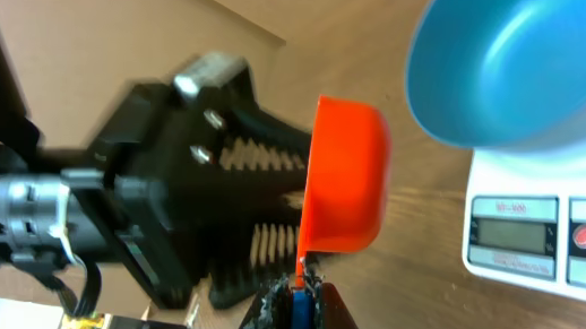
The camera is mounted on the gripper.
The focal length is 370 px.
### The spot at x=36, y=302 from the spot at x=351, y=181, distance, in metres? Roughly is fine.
0.87m

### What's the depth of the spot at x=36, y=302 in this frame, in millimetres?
752mm

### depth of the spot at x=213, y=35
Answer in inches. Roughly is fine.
35in

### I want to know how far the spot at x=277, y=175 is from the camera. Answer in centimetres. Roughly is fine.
14cm

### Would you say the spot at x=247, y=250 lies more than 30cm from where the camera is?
no

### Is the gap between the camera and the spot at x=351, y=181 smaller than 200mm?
yes

